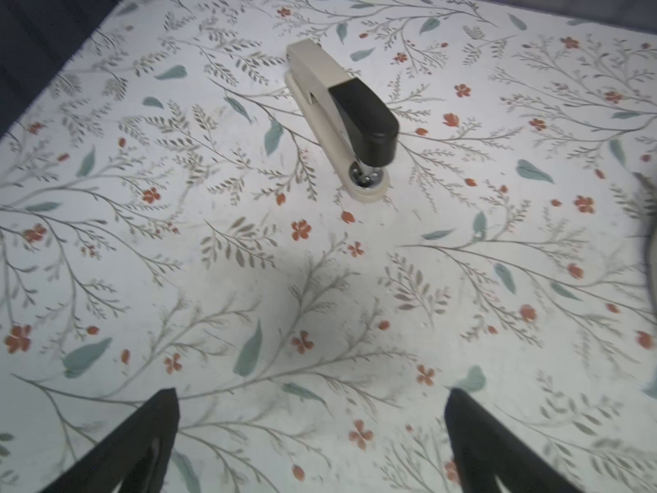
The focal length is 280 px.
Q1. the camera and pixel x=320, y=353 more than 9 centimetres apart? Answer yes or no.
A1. yes

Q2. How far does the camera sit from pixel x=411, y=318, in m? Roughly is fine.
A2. Around 0.20 metres.

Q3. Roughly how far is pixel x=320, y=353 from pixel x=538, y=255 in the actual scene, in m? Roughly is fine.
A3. 0.18 metres or so.

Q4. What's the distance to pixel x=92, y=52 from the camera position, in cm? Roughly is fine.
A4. I'd say 28 centimetres.

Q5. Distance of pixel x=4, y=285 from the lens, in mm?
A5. Roughly 185 millimetres from the viewpoint.

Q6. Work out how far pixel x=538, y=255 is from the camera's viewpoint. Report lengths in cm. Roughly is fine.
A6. Roughly 23 centimetres from the viewpoint.

